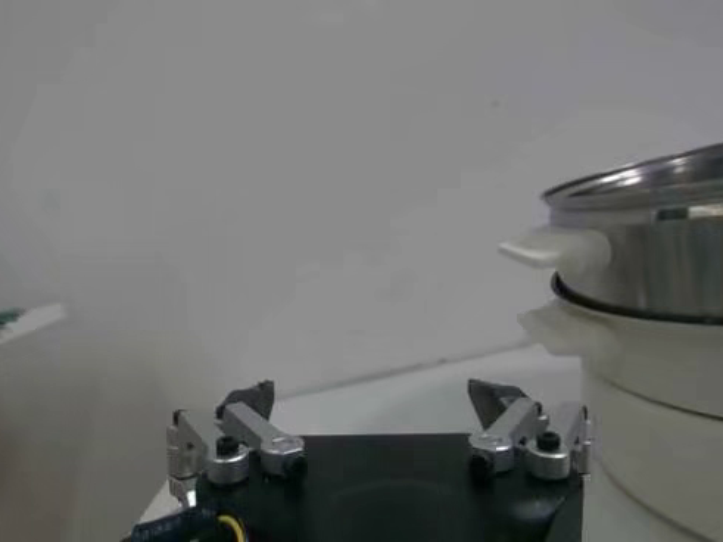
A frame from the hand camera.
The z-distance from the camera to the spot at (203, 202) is 25.2 inches.
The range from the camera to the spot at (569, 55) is 24.1 inches.
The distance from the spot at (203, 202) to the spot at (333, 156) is 7.2 inches.
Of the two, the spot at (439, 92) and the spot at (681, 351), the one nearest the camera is the spot at (681, 351).
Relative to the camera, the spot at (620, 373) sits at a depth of 12.3 inches.
